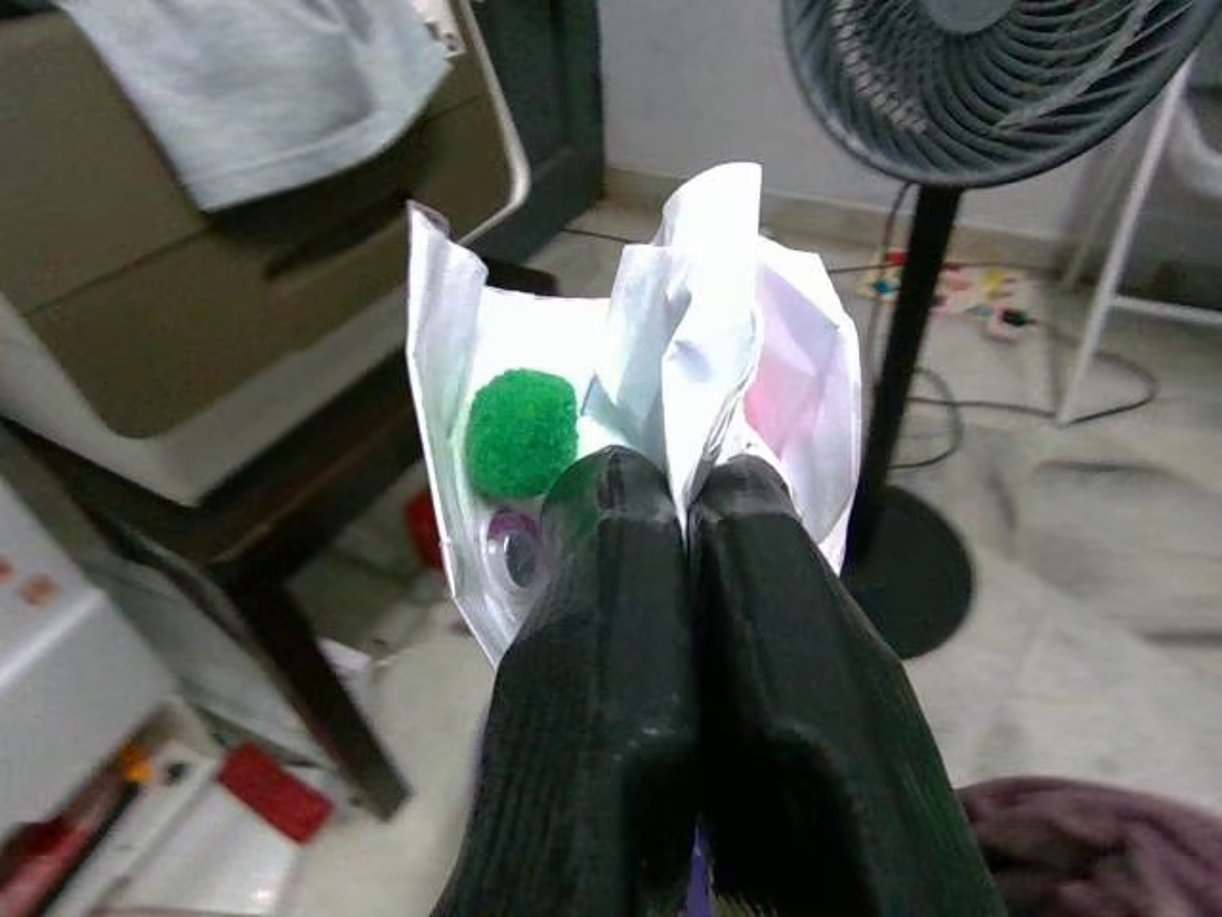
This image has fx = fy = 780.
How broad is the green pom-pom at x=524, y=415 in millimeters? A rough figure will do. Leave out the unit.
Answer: 17
